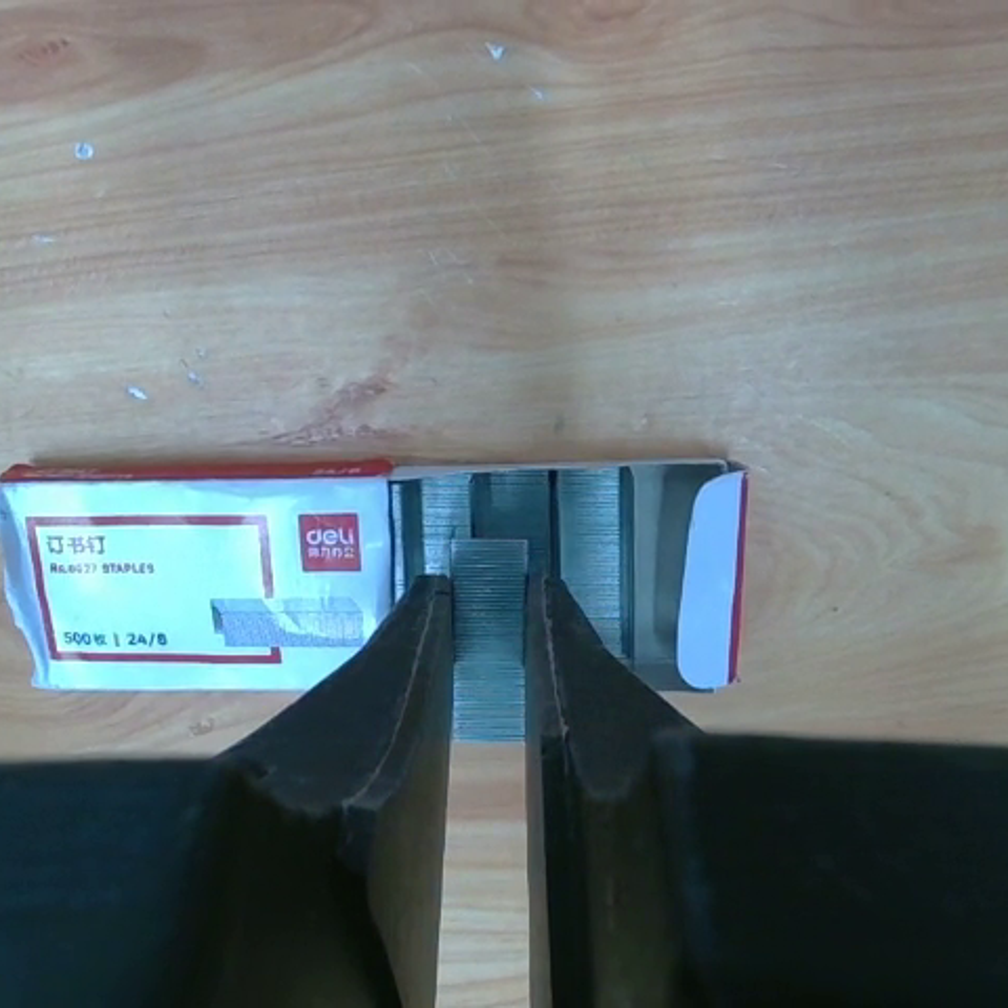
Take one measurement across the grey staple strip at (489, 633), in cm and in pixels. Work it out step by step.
Actual size ≈ 3.3 cm
Edges: (489, 540), (489, 740)
Apparent size = 740 - 540 = 200 px
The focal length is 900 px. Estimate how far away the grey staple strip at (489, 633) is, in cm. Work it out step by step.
Distance = focal length × actual size / apparent size = 900 × 3.3 / 200 = 14.8 cm
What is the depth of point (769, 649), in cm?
16.2
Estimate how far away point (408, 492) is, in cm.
15.4
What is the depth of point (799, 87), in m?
0.137
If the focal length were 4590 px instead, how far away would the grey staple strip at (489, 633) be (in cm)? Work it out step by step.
Distance = focal length × actual size / apparent size = 4590 × 3.3 / 200 = 75.7 cm
